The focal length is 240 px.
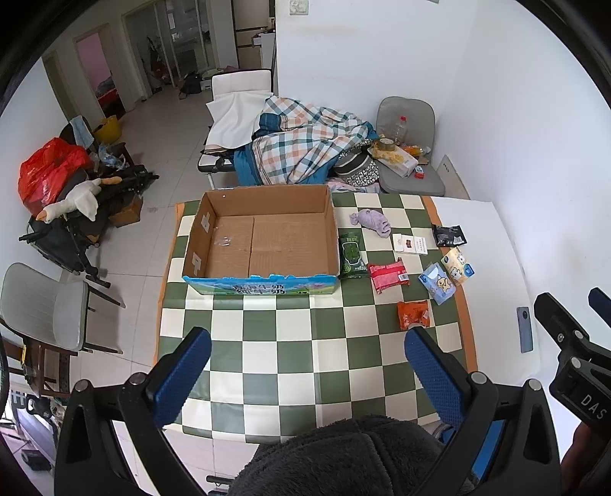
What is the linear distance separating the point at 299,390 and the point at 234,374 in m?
0.15

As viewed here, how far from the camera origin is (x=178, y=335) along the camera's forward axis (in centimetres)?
48.4

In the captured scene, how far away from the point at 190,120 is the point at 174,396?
3.06 m

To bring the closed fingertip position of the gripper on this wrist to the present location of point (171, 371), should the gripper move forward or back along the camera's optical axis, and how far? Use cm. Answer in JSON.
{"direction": "back", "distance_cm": 5.7}

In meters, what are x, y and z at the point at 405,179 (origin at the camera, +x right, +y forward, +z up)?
(0.522, 1.125, 0.428)

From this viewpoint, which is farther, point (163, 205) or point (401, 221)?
point (163, 205)

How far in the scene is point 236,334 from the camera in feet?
1.62

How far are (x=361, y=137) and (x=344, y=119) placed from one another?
16.2cm

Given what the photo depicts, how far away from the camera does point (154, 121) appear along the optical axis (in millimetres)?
2271

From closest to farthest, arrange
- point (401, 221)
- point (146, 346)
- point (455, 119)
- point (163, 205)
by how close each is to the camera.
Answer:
point (401, 221) → point (455, 119) → point (146, 346) → point (163, 205)

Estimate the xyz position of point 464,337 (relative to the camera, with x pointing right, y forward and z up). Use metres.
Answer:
(0.407, 0.489, -0.201)

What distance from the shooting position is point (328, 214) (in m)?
0.57

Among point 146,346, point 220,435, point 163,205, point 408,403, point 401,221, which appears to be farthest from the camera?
point 163,205

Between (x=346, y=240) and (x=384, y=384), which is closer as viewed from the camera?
(x=384, y=384)

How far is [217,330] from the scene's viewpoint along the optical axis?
1.626 ft

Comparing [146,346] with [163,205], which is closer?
[146,346]

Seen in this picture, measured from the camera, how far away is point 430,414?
40.3 centimetres

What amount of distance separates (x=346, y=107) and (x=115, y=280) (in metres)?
1.90

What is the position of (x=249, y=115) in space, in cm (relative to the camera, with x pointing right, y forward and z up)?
(-33.0, 112.2, 82.0)

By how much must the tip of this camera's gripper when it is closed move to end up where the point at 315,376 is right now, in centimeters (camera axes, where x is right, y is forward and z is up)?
(1.6, 32.6, -21.4)

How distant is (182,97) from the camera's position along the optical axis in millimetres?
2559

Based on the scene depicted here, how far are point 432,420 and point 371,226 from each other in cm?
52.4

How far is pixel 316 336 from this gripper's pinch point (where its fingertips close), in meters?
0.39

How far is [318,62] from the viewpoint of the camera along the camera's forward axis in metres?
0.86

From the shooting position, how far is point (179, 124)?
2.16 metres

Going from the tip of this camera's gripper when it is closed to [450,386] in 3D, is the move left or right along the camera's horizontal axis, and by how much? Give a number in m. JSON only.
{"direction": "right", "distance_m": 0.054}

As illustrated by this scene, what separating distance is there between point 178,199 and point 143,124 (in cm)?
205.7
